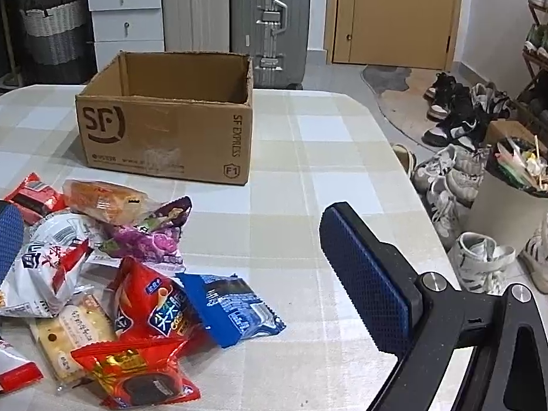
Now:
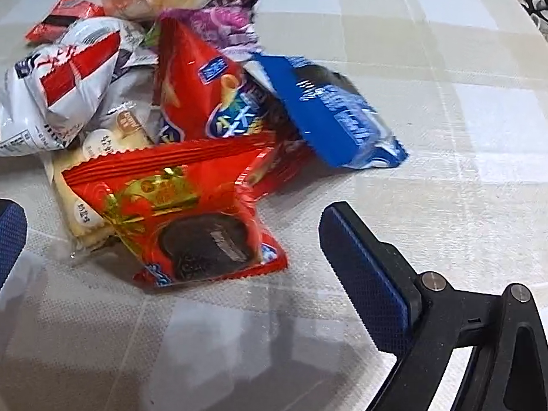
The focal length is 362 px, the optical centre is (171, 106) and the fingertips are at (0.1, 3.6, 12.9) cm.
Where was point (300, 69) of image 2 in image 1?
[209, 284]
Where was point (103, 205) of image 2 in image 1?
[92, 367]
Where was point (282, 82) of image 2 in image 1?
[196, 295]
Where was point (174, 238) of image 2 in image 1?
[132, 385]
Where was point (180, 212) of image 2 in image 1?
[136, 372]
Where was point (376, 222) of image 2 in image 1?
[257, 370]
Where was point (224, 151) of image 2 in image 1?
[161, 343]
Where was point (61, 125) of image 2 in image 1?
[55, 304]
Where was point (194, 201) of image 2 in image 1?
[144, 366]
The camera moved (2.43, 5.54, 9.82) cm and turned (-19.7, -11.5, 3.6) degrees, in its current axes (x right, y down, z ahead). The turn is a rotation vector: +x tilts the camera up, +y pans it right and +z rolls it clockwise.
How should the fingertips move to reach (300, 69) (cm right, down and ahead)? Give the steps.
Same point in image 1: (209, 284)
Lens distortion: too large to triangulate
Depth by eye ≈ 15.1 cm
Right of the camera ≈ 5.7 cm
Down from the camera ≈ -1.6 cm
Offset = (right, down, depth) − fingertips = (5.7, -1.6, 15.1) − (0.1, 3.6, 12.9) = (5.6, -5.2, 2.2) cm
Between the fingers? no
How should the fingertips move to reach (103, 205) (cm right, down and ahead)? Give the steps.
Same point in image 1: (92, 367)
Lens distortion: too large to triangulate
Depth by eye ≈ 12.0 cm
Right of the camera = (x − centre x) × depth / focal length = (103 − 171) × 12.0 / 362 = -2.3 cm
Down from the camera = (y − centre y) × depth / focal length = (205 − 106) × 12.0 / 362 = 3.3 cm
Offset = (right, down, depth) − fingertips = (-2.3, 3.3, 12.0) − (0.1, 3.6, 12.9) = (-2.4, -0.3, -0.9) cm
Between the fingers? maybe
